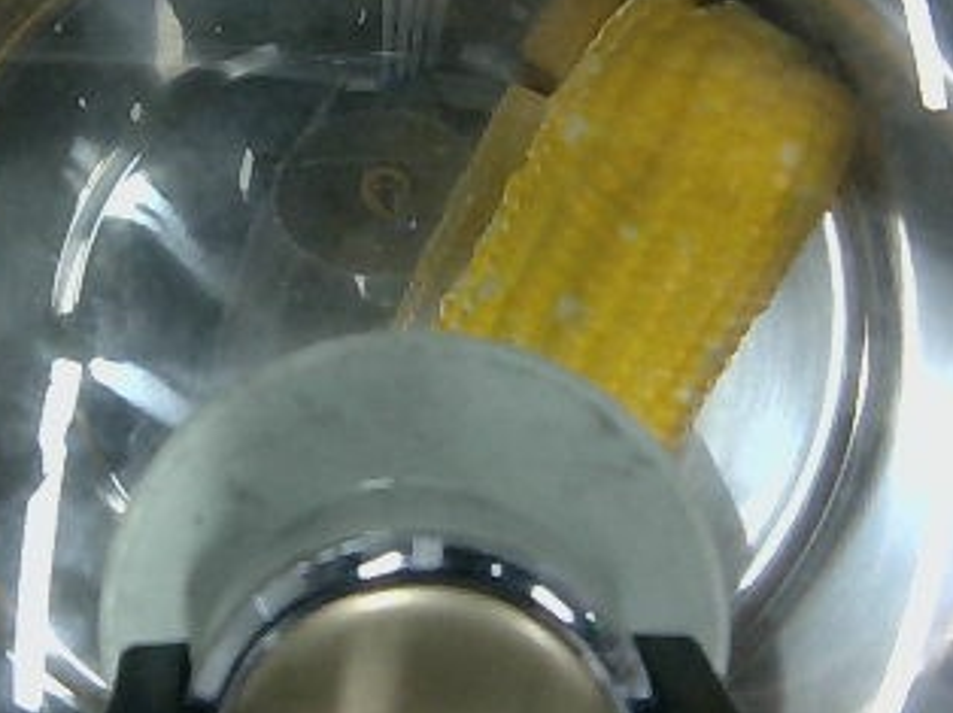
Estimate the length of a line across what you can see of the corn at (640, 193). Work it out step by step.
Actual size ≈ 4.9 cm
Opposite edges: (531, 134), (784, 272)
Size in pixels = √((784 − 531)² + (272 − 134)²) = 288 px
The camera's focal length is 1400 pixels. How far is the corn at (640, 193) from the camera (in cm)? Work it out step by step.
Depth = focal length × actual size / size in pixels = 1400 × 4.9 / 288 = 23.8 cm
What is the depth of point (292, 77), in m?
0.28
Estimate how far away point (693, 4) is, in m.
0.23
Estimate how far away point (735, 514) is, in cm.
29.3
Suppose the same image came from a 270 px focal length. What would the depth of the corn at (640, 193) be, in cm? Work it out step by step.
Depth = focal length × actual size / size in pixels = 270 × 4.9 / 288 = 4.6 cm
